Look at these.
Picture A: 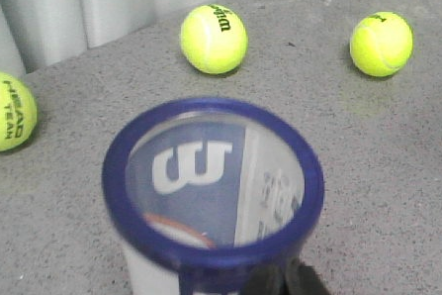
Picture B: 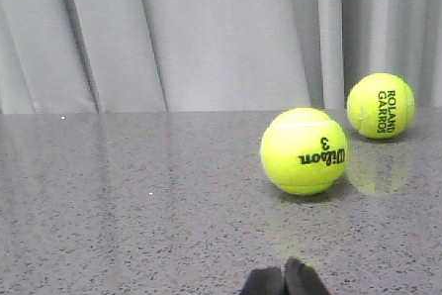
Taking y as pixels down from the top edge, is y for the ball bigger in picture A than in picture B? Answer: no
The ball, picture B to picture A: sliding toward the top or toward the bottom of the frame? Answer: toward the top
